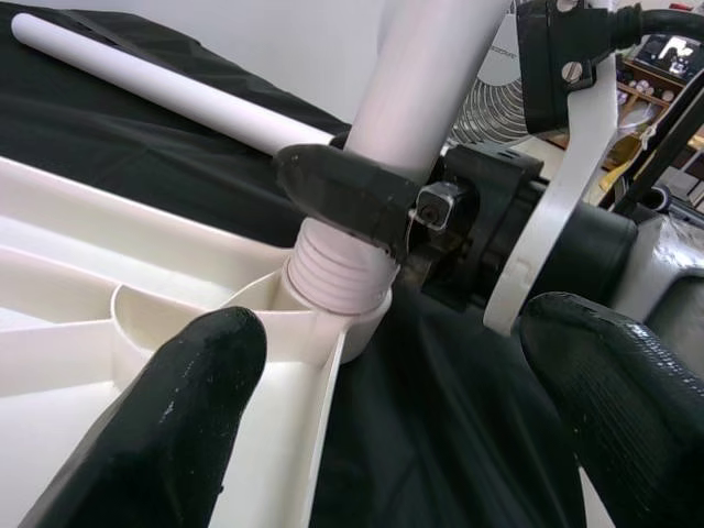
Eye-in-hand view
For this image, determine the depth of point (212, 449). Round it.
approx. 7cm
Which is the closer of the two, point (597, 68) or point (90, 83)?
point (597, 68)
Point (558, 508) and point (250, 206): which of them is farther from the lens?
point (250, 206)
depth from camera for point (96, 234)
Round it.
approx. 21cm
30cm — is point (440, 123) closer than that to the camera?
yes
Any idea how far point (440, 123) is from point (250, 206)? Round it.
approx. 16cm
